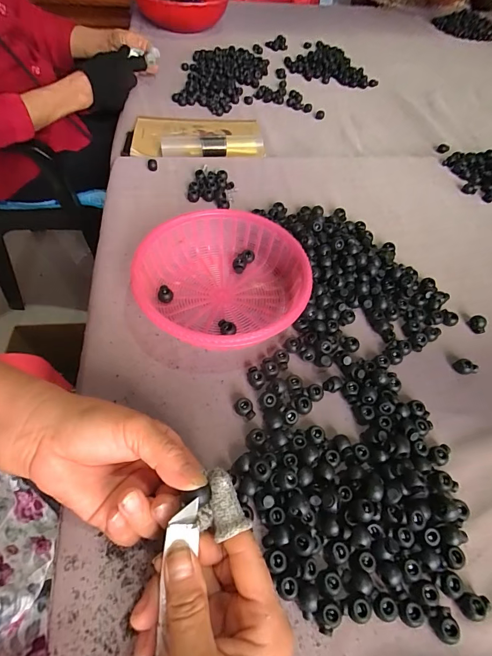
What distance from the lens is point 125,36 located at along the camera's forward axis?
682mm

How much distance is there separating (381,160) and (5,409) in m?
0.593

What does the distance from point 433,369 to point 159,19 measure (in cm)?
101.5

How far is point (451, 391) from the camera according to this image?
341mm

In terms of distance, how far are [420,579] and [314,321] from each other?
0.722 feet

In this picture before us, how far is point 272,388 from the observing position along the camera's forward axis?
0.319 metres

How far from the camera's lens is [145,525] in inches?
8.46

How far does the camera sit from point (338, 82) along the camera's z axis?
0.769 metres

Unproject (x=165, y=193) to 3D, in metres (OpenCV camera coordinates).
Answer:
(-0.108, -0.181, 0.480)

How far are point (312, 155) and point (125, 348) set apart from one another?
16.71 inches

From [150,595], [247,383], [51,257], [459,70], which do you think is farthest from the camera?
[51,257]

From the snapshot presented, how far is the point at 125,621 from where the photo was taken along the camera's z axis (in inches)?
9.14

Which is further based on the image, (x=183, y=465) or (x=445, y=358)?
(x=445, y=358)

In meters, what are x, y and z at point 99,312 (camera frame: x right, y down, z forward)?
(-0.150, -0.016, 0.366)

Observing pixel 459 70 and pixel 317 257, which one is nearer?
pixel 317 257

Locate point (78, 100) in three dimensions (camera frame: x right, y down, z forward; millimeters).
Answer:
(-292, -397, 622)

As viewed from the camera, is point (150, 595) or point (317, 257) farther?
point (317, 257)

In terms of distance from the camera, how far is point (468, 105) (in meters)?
0.751

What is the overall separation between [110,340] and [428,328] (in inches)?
12.77

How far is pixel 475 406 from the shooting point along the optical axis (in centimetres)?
33.3

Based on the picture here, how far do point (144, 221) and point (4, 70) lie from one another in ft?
1.497

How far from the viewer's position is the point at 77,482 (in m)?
0.227

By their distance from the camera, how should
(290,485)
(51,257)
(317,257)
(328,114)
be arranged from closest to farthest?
(290,485) < (317,257) < (328,114) < (51,257)
